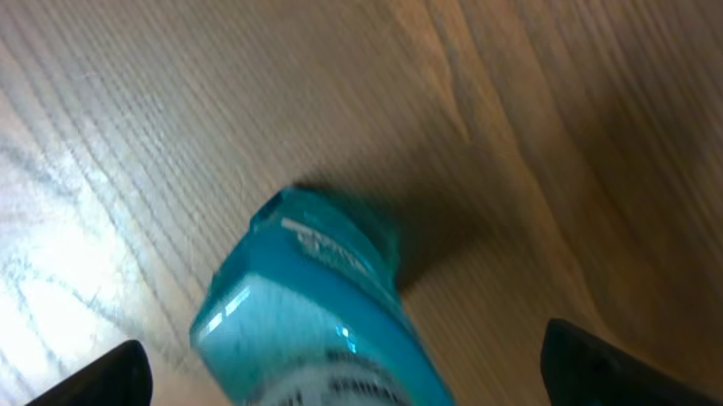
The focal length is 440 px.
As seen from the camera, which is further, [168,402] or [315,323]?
[168,402]

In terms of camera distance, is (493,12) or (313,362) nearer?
(313,362)

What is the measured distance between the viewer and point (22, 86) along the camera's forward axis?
0.198 metres

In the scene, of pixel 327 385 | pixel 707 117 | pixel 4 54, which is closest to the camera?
pixel 327 385

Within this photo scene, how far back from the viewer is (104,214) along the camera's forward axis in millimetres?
209

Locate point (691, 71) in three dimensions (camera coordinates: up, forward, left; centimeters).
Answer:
(6.6, 23.0, -16.5)

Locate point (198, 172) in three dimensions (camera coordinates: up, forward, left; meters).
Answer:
(0.015, 0.211, 0.081)

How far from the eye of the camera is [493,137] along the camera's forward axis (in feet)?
0.735

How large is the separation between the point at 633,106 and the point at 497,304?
0.121 m

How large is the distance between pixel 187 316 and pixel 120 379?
0.146 m

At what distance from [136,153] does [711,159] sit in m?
0.293

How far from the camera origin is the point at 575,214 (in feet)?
0.765

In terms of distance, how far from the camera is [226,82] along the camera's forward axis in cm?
20.8

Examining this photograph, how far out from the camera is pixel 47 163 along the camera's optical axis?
203mm

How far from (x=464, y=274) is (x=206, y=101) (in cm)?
15.7

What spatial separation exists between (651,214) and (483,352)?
0.114 metres

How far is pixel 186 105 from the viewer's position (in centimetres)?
20.7

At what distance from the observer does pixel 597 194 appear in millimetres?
233

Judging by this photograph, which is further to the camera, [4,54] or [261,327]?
[4,54]

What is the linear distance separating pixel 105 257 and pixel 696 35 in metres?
0.317

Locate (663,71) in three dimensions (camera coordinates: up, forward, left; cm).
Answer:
(6.6, 22.9, -15.1)

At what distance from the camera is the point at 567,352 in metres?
0.087

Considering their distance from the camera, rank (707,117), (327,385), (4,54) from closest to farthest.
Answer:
(327,385), (4,54), (707,117)
